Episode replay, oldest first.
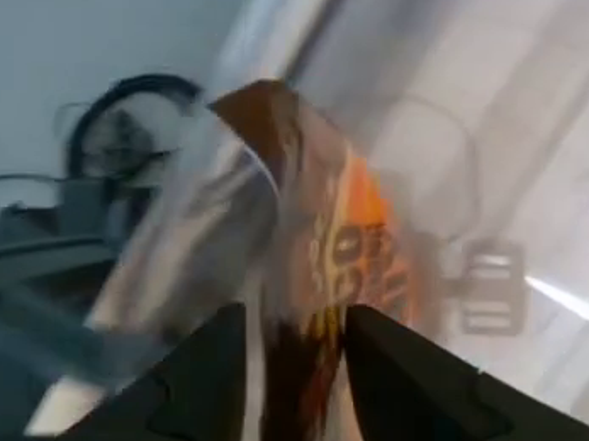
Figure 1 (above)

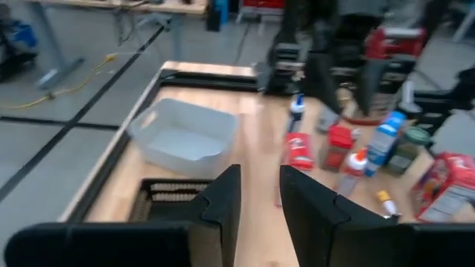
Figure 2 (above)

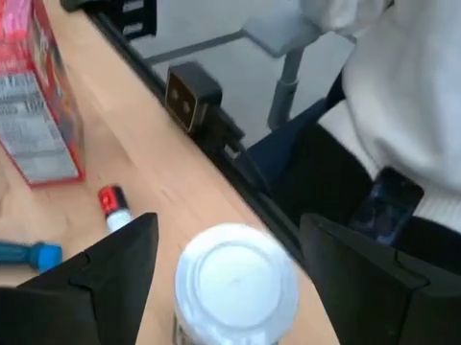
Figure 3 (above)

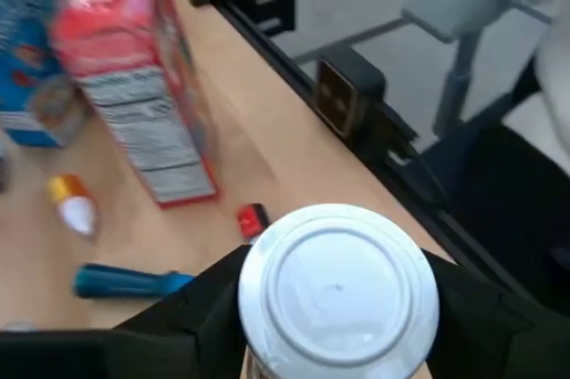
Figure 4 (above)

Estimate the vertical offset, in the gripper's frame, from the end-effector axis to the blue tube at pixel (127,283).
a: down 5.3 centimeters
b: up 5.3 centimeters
a
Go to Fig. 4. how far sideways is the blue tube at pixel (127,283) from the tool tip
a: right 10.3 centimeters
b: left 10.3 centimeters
b
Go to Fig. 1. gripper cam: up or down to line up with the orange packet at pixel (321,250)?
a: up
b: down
a
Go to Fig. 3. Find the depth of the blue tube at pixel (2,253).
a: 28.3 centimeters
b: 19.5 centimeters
b
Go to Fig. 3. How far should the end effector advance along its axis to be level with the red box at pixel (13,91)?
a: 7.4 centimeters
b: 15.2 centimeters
a
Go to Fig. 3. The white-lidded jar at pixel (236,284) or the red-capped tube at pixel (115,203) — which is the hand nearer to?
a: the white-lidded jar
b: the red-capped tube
a
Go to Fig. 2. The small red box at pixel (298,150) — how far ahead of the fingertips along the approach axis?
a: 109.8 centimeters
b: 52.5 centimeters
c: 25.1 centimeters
c
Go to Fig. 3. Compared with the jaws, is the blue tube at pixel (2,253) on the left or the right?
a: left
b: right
a
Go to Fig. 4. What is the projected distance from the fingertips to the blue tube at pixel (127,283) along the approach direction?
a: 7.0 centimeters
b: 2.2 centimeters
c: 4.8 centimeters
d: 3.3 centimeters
a
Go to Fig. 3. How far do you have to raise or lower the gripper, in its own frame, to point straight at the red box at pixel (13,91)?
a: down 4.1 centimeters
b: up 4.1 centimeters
b
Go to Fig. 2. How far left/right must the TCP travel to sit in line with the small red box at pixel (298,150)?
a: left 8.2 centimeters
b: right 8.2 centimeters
b
